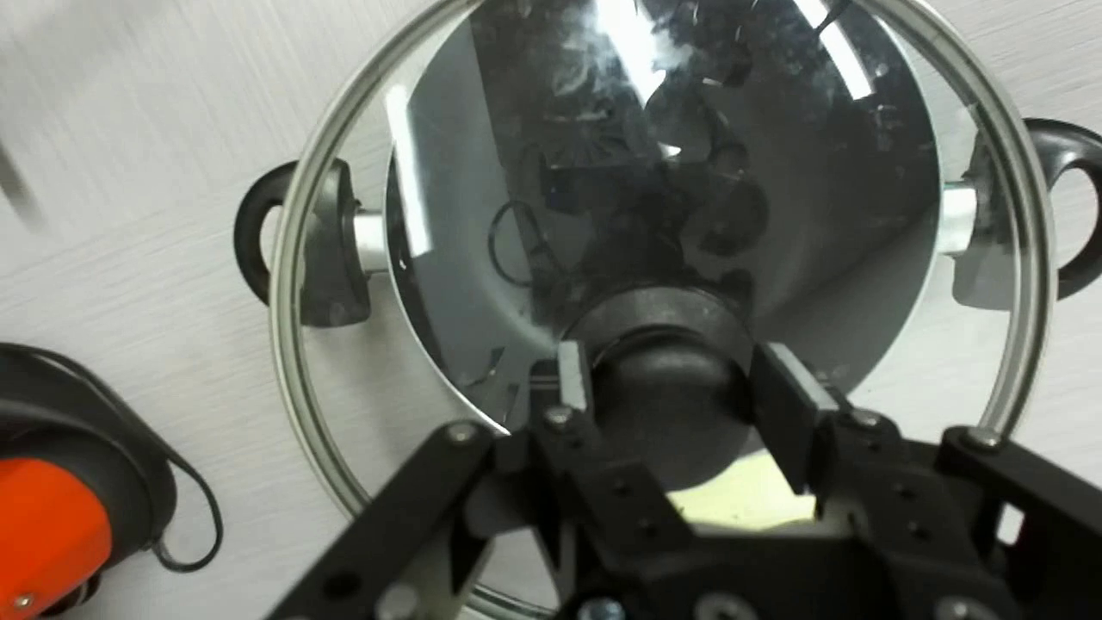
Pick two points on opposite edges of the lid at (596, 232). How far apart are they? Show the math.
Actual span ≈ 25.2 cm
Opposite edges: (274, 272), (1039, 178)
Apparent span = √((1039 - 274)² + (272 - 178)²) = 771 px
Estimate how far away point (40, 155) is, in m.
0.42
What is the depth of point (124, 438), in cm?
46.9
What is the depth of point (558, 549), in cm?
11.5
